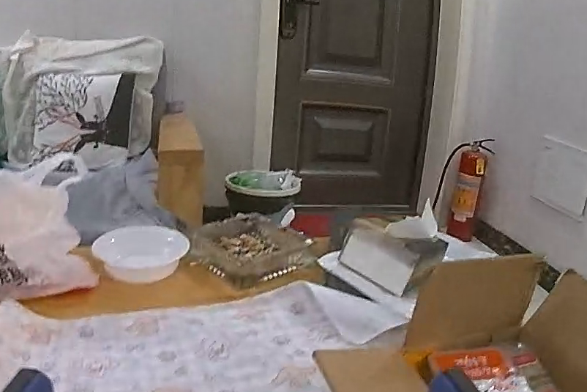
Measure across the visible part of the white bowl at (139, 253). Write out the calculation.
Physical size ≈ 13.2 cm
Edge pixels: (93, 254), (184, 254)
Size in the image = 184 − 93 = 91 px
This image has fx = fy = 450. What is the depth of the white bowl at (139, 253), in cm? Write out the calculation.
Distance = focal length × physical size / size in the image = 450 × 13.2 / 91 = 65.3 cm
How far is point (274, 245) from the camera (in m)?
0.708
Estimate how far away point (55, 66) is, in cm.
150.5
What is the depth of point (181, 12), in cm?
163.7
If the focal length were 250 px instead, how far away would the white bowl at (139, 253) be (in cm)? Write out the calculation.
Distance = focal length × physical size / size in the image = 250 × 13.2 / 91 = 36.3 cm
